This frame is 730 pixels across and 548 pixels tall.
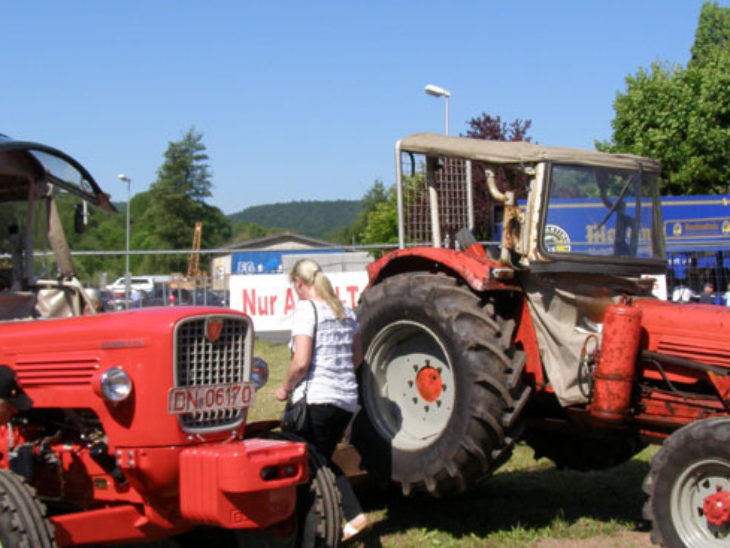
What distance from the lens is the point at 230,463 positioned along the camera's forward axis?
410 cm

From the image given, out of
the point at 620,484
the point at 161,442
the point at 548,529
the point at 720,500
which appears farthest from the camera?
the point at 620,484

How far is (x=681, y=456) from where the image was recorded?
17.2 ft

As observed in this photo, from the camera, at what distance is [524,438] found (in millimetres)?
7005

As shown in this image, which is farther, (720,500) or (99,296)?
(99,296)

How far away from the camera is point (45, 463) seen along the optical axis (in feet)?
15.6

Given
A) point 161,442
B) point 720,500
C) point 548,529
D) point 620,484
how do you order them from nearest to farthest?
point 161,442
point 720,500
point 548,529
point 620,484

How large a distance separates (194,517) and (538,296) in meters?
2.84

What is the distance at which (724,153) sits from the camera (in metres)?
33.9

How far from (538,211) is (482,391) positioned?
4.05 feet

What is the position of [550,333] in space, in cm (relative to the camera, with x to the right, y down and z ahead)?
(113, 37, 619)

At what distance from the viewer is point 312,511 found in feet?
15.4

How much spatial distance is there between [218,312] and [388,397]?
90.7 inches

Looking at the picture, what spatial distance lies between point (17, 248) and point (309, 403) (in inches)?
95.6

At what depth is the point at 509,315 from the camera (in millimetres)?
6492

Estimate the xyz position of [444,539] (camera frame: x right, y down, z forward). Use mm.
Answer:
(478, 1606, 6081)

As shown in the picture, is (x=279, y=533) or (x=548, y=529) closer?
(x=279, y=533)

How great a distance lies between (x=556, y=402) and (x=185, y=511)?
2.86m

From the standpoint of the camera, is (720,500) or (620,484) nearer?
(720,500)

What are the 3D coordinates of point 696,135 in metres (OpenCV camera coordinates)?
(10.95, -4.58, 33.59)

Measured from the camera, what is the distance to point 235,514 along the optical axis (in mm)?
4150

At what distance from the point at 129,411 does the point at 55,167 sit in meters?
2.78

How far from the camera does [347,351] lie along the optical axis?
5.61 metres
